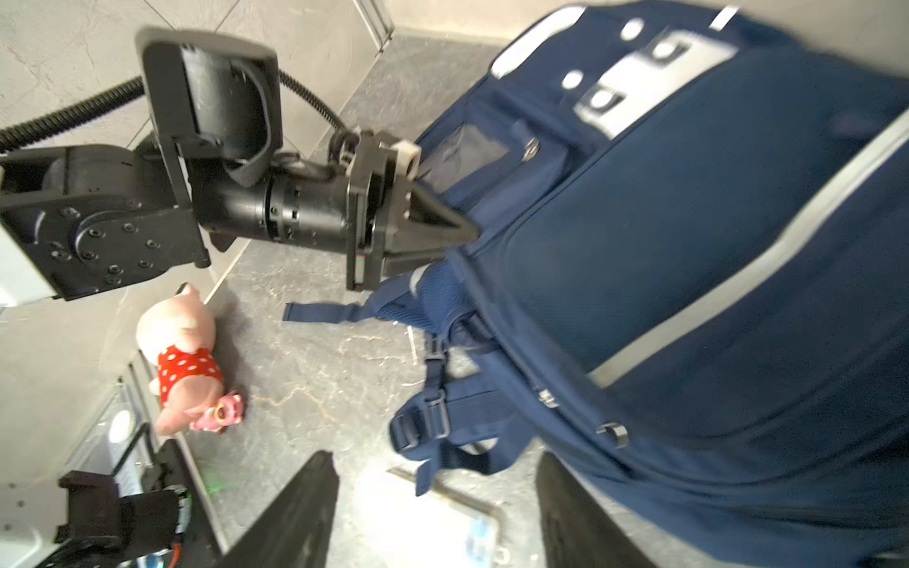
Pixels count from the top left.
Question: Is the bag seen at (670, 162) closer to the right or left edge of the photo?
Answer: right

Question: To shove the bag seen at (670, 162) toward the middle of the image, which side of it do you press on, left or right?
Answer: right

